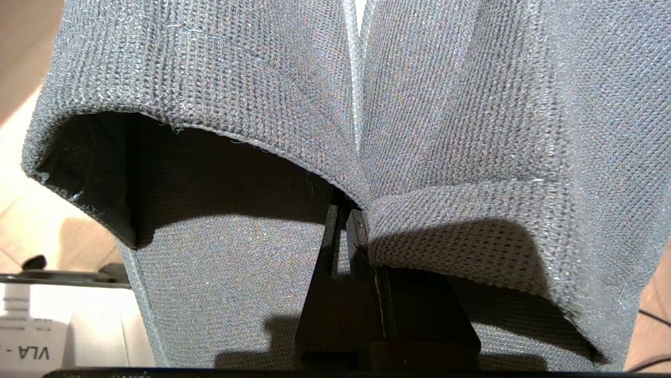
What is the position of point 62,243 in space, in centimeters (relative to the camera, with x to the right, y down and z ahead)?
(-50.3, 9.8, 61.4)

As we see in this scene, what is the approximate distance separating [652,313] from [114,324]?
864mm

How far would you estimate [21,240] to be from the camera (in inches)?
24.05

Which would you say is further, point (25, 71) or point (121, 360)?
point (25, 71)

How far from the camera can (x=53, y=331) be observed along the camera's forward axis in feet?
1.19

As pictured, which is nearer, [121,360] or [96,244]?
[121,360]

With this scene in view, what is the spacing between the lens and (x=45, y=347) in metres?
0.36

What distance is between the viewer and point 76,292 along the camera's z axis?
36.8cm

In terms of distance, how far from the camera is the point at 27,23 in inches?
26.37

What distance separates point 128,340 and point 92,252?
0.34 meters

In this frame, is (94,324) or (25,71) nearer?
(94,324)

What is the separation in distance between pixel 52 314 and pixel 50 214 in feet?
1.15

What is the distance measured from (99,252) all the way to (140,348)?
34.1cm

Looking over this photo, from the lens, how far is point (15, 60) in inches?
25.94

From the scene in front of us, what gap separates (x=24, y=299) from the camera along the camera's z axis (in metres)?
0.36

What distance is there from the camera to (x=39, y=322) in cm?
36.2

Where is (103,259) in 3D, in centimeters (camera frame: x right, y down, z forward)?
(-42.7, 12.6, 61.3)

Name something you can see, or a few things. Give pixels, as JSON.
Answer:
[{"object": "slippers", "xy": [209, 79]}]
